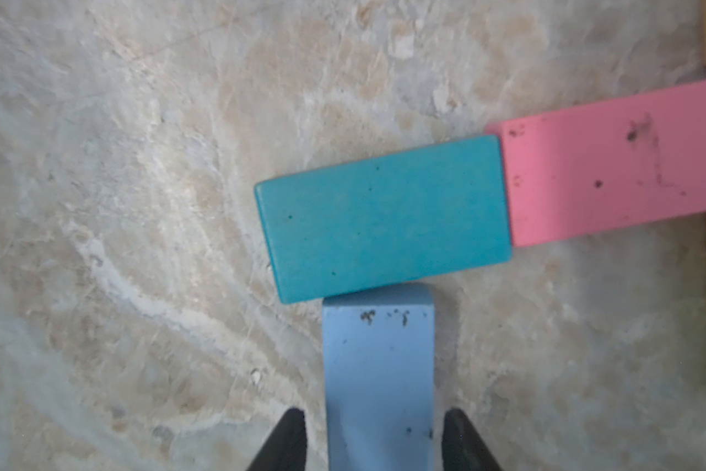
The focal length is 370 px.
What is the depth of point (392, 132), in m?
0.10
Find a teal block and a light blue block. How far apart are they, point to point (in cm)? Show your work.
Teal block: pixel (381, 218), depth ≈ 9.1 cm
Light blue block: pixel (378, 403), depth ≈ 9.8 cm
Offset across the image ≈ 4.6 cm
Depth offset = 9.8 - 9.1 = 0.7 cm
Total distance = sqrt(offset across the image^2 + depth offset^2) = sqrt(4.6^2 + 0.7^2) = 4.7 cm
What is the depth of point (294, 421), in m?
0.09
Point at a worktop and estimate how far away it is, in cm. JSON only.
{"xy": [44, 174], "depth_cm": 10.2}
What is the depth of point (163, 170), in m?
0.10
